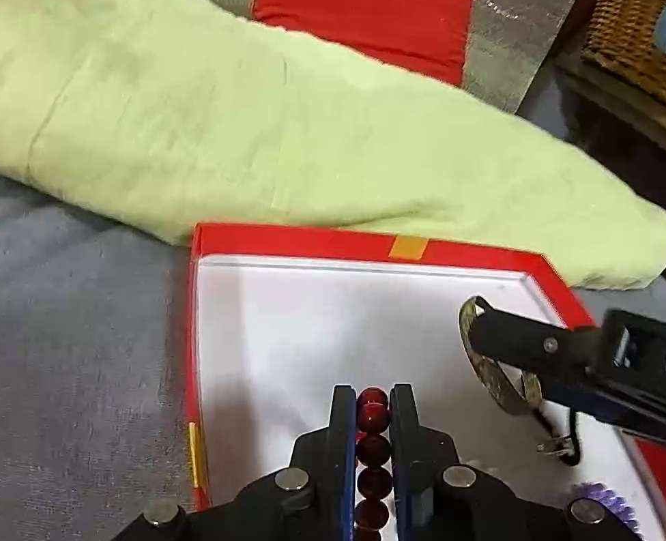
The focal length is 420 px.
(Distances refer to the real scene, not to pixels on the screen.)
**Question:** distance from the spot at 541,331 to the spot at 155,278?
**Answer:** 0.200 m

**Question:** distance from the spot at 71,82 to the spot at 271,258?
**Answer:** 0.165 m

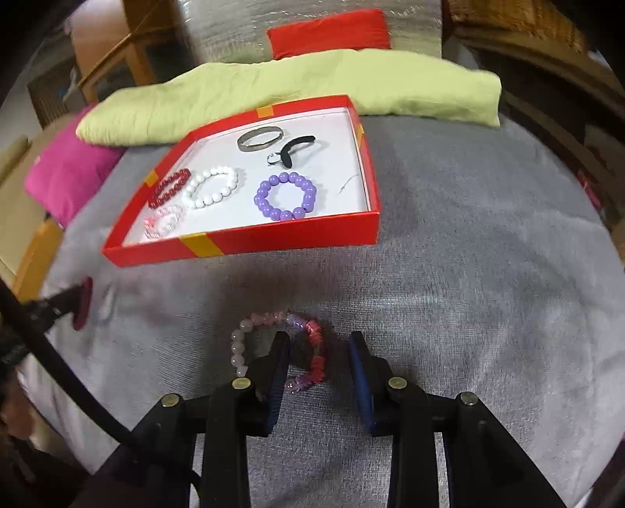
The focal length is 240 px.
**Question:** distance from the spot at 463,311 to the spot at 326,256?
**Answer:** 0.097 m

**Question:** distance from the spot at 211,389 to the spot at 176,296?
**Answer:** 0.079 m

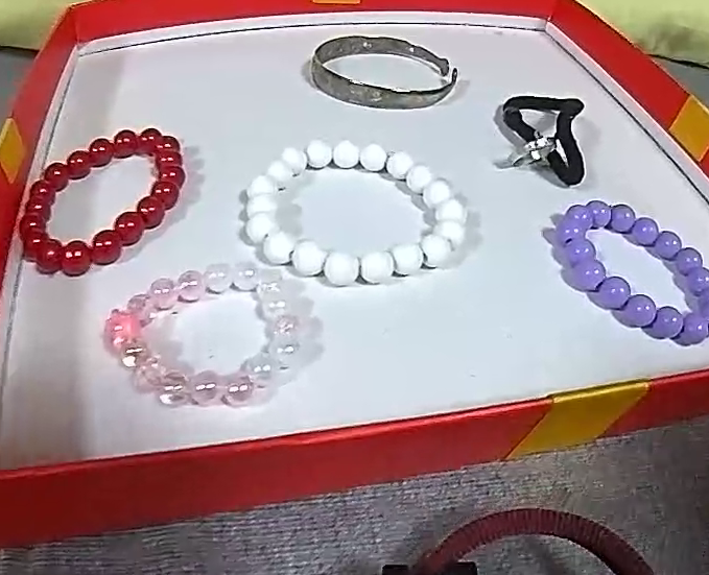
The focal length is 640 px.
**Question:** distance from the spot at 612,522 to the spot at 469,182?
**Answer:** 0.127 m

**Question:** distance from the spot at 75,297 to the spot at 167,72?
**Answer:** 0.144 m

